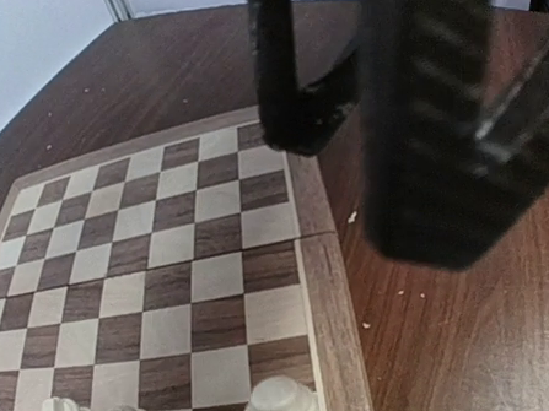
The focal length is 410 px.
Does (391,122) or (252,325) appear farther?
(252,325)

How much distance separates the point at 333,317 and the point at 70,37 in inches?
26.48

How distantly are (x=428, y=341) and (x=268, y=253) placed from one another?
101 millimetres

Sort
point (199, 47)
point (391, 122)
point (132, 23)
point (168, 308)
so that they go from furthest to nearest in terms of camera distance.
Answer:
point (132, 23) → point (199, 47) → point (168, 308) → point (391, 122)

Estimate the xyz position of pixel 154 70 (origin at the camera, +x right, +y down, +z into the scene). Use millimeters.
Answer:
(-149, -168, 482)

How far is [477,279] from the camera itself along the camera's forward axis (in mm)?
216

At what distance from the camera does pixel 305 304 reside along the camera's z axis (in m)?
0.205

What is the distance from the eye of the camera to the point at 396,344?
204mm

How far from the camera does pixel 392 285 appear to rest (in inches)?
8.97

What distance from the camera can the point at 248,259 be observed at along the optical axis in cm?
23.2

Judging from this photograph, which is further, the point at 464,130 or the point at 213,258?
the point at 213,258

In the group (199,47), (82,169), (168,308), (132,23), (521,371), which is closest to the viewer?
(521,371)

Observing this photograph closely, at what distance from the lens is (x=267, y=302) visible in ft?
0.692

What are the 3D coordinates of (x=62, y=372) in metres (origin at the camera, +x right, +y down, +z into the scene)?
(-0.126, 0.096, 0.208)

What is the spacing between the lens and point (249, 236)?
9.53 inches

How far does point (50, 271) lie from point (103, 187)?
0.081 meters

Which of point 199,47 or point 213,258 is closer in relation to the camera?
point 213,258

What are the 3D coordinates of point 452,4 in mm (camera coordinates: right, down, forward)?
(16, -18, 32)

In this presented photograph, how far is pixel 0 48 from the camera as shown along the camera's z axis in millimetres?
505

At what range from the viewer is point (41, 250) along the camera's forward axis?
27.9cm

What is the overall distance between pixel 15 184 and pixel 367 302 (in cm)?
34.0

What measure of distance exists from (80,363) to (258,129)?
204 millimetres

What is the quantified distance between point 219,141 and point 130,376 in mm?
181
